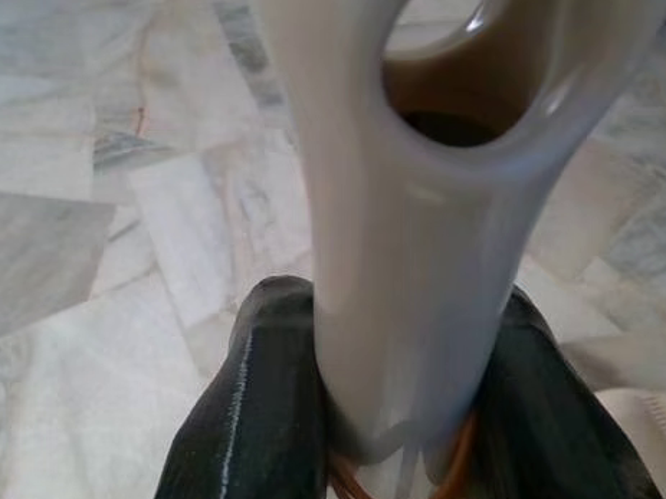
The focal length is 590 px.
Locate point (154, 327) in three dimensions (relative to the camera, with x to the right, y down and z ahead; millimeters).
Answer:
(-278, 122, 913)

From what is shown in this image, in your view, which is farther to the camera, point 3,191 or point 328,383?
point 3,191

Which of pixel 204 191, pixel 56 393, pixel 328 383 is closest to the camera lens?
pixel 328 383

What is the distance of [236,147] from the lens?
3.681 feet

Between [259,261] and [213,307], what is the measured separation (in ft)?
0.36

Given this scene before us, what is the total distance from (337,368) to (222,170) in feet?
3.47

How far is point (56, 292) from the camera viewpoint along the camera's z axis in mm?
948

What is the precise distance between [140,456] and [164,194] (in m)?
0.46

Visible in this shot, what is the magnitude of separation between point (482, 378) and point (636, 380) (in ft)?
3.00

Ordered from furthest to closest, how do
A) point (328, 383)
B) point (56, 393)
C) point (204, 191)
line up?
point (204, 191), point (56, 393), point (328, 383)

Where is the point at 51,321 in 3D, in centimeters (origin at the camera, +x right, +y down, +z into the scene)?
(-44.4, 11.4, 92.1)

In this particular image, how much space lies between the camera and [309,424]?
6.4 cm

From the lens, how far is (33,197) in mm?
1056

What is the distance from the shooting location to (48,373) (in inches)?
34.38

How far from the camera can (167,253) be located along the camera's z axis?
98.8 centimetres

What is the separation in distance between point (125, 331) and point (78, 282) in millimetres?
128

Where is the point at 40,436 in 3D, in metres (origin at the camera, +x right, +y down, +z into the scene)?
(-0.413, 0.265, 0.822)

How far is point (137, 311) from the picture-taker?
929 mm

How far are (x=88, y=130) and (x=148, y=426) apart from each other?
621 mm

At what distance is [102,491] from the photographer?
2.558 ft

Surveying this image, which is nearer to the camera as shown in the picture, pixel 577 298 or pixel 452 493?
pixel 452 493

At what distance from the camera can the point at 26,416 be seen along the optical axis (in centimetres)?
83.8
